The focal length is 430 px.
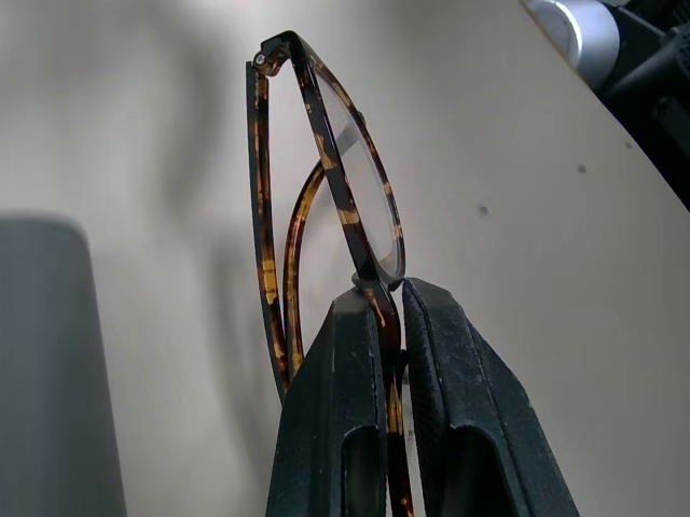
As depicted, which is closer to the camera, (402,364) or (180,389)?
(402,364)

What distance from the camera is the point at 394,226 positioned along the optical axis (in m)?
0.126

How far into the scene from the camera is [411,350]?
79 mm

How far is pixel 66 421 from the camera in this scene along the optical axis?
0.115m

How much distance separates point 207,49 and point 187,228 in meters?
0.075

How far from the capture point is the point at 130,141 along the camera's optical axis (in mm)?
147

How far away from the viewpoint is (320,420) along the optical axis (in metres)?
0.062

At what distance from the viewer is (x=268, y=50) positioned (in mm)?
100

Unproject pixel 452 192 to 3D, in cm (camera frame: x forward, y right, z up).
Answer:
(14.0, 3.5, 2.3)

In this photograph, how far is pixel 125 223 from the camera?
0.137 metres

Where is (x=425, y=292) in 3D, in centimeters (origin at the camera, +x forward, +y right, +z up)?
(8.4, 1.6, -0.6)

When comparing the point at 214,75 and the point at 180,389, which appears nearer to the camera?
the point at 180,389

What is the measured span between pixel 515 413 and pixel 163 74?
16.2 cm

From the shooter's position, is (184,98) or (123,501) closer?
(123,501)

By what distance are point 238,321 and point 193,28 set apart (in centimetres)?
12.0

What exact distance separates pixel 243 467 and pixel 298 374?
0.060 metres

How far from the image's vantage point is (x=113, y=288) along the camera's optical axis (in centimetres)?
12.9

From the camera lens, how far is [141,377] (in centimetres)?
12.1

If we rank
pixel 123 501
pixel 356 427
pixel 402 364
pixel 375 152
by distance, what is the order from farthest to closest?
pixel 375 152 > pixel 123 501 > pixel 402 364 > pixel 356 427

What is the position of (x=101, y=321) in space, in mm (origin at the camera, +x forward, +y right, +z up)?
(125, -73, -18)

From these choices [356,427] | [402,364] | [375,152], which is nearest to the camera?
[356,427]

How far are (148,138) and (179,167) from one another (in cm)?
1.7

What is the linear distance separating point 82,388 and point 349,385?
3.70 inches
